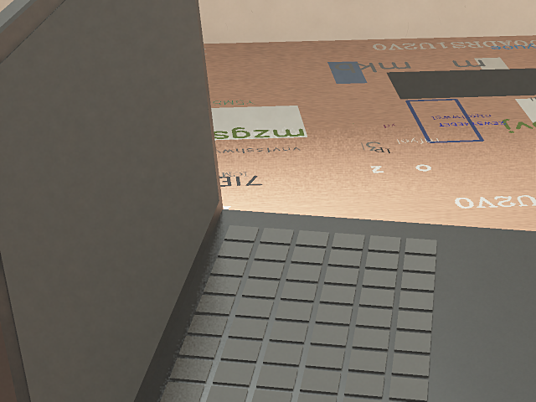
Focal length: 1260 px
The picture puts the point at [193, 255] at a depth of 62.6 centimetres.
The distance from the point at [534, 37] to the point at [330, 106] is 23.1 centimetres.
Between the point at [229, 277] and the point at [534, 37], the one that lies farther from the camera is the point at [534, 37].
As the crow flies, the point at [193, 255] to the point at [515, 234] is 17.6 centimetres.
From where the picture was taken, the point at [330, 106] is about 87.4 centimetres away.
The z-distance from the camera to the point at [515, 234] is 67.3 centimetres.
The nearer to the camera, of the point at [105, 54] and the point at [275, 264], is the point at [105, 54].
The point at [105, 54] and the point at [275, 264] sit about 18.8 centimetres from each other.
